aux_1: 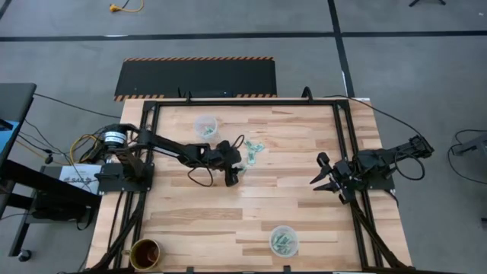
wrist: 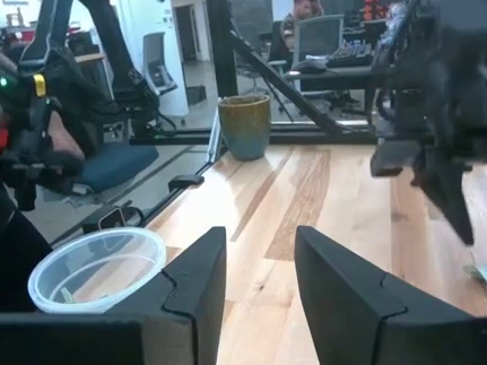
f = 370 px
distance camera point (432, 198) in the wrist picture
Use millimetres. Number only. 370
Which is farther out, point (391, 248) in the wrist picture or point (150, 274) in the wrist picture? point (391, 248) in the wrist picture
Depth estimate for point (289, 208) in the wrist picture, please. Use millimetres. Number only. 521
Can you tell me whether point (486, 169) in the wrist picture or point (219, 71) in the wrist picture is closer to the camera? point (486, 169) in the wrist picture
